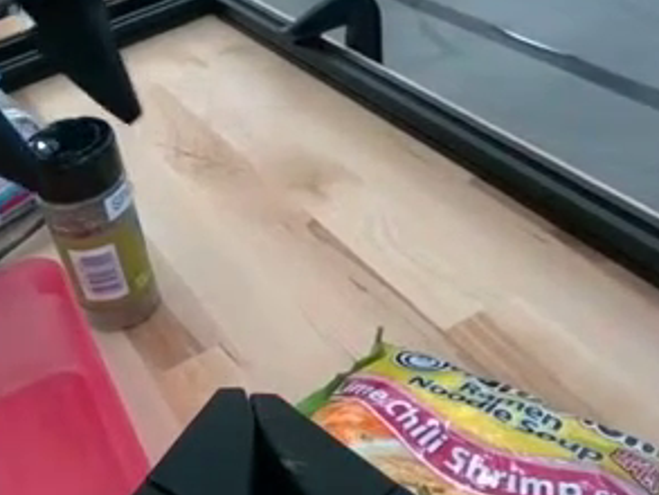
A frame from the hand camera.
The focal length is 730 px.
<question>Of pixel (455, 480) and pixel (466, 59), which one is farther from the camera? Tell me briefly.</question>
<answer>Farther: pixel (466, 59)</answer>
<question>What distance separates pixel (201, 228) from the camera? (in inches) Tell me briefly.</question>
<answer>About 17.5 inches from the camera.</answer>
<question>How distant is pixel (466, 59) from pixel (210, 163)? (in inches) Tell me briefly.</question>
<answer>My estimate is 83.6 inches.</answer>
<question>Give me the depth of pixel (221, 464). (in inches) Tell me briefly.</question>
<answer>3.0 inches.</answer>
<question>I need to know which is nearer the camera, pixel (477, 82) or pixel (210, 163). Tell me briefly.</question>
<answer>Going with pixel (210, 163).</answer>
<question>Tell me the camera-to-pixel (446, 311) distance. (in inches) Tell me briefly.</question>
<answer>Maybe 15.0 inches.</answer>
